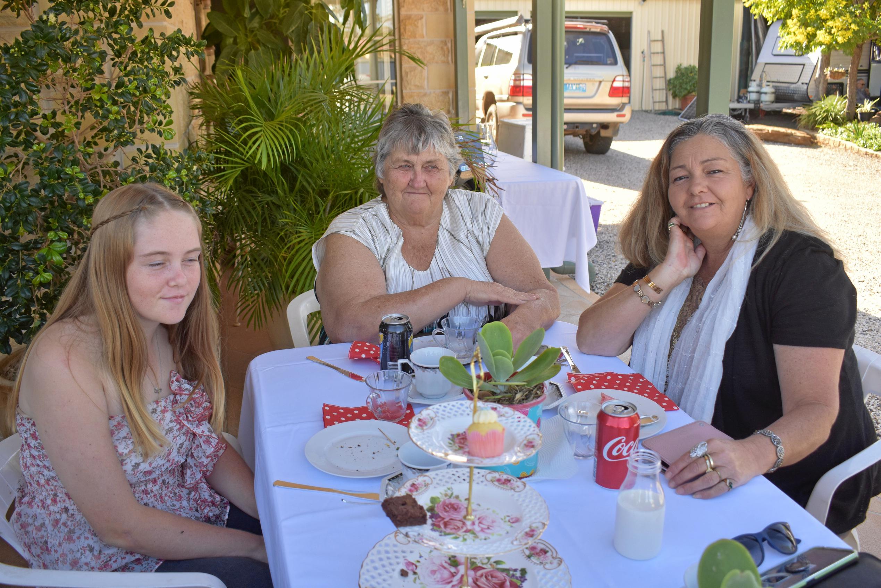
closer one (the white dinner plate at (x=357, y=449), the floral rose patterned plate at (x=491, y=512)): The floral rose patterned plate.
